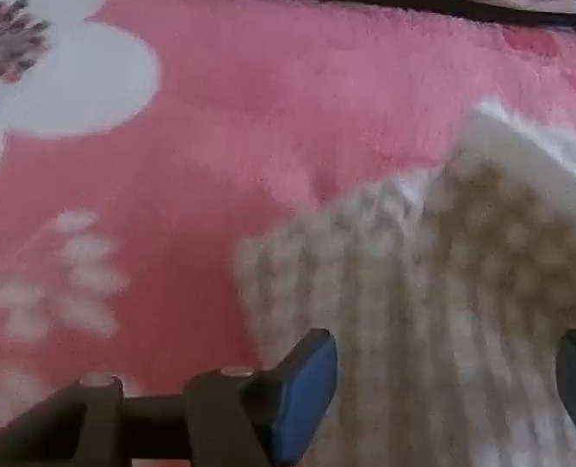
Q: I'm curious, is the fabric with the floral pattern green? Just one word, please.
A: No
Q: Tell me how far it is between point x=300, y=258 and point x=128, y=359. Measure in mm.
A: roughly 68mm
Q: What's the camera's distance to point x=213, y=162 in mm?
A: roughly 282mm
Q: Please determine how far apart the plush pink blanket @ x=269, y=86 and point x=145, y=63 are. Measure in mm.
A: roughly 68mm
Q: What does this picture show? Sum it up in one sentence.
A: A beige checkered cloth lies on a pink fabric with white floral patterns, with dark gripper parts showing at the bottom and right edges.
Q: Determine the additional camera distance of the plush pink blanket @ x=269, y=86 over point x=108, y=283. Measure in mm.
A: roughly 96mm
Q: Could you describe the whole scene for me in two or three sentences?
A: A blurry close-up shows a beige and white checkered cloth, with a browner patch toward the right, resting on pink fabric. The pink fabric has a white flower at the upper left and pale leaf shapes below it. Dark parts of a gripper with bluish tips poke in at the bottom and right edges.
